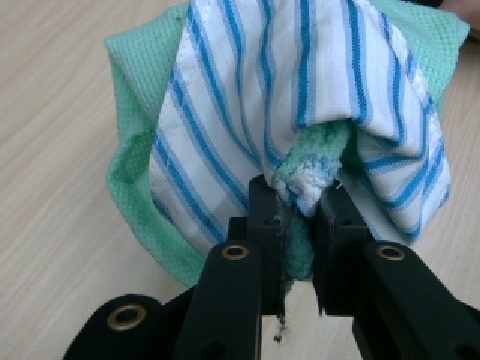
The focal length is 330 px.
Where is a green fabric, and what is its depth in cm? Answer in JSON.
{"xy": [141, 48], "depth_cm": 11.0}
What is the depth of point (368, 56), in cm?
7.8
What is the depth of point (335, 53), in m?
0.077
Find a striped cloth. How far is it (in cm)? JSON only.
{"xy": [288, 66], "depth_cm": 8.3}
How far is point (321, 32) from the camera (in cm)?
7.9
